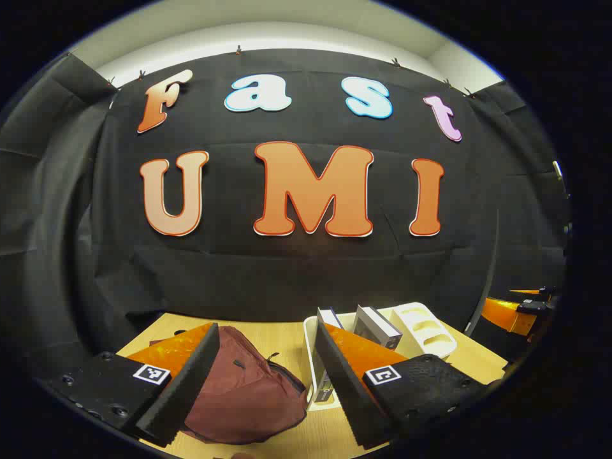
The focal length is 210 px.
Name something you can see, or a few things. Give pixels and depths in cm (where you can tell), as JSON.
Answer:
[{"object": "bag", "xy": [248, 396]}, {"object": "shelf", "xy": [427, 329]}, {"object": "table", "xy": [292, 343], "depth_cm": 59.0}]

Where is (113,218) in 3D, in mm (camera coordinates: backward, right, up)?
(-536, -751, 56)

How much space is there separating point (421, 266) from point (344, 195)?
0.478 m

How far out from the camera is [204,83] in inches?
21.77

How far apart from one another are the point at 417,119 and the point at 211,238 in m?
0.952

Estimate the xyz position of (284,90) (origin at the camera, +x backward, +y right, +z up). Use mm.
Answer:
(-579, -46, 577)

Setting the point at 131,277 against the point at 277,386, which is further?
the point at 131,277

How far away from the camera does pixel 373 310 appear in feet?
1.350

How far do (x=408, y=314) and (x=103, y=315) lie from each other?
1.070m

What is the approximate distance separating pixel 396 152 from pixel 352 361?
2.440 ft

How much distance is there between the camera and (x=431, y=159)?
2.154 ft

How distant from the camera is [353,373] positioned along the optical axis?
0.072m

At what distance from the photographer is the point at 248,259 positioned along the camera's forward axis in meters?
0.632

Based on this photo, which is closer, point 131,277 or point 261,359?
point 261,359

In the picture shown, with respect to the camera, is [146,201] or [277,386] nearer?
[277,386]

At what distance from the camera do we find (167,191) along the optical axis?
0.572m

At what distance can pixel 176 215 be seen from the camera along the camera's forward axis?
0.579 m

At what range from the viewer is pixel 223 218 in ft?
1.965
